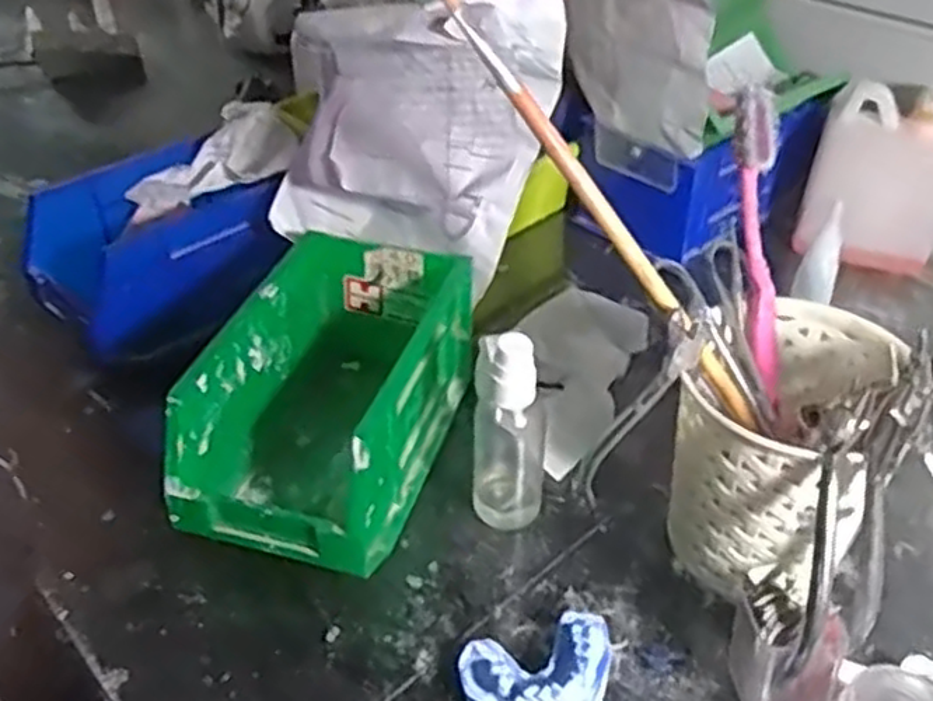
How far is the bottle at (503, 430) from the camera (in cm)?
42.7
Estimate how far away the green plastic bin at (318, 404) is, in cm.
46.3
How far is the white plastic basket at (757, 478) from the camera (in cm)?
39.6
